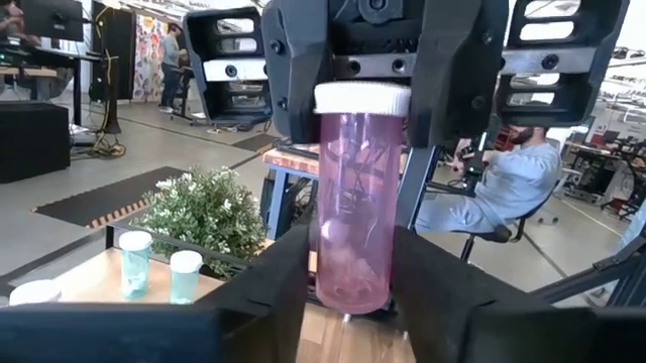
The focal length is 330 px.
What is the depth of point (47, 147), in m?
2.794
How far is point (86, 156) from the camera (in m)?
3.379
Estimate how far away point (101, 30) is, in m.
3.874
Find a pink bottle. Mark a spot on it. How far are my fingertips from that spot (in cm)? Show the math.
Where the fingertips would meet: at (355, 241), depth: about 11.0 cm
Pink bottle: at (361, 107), depth: about 8.9 cm
Ahead = object depth - fingertip depth = 8.9 - 11.0 = -2.1 cm
Right of the fingertips: about 0.0 cm
Down from the fingertips: about -4.0 cm
Straight-line distance = sqrt(ahead^2 + right^2 + down^2) = sqrt((-2.1)^2 + 0.0^2 + (-4.0)^2) = 4.5 cm
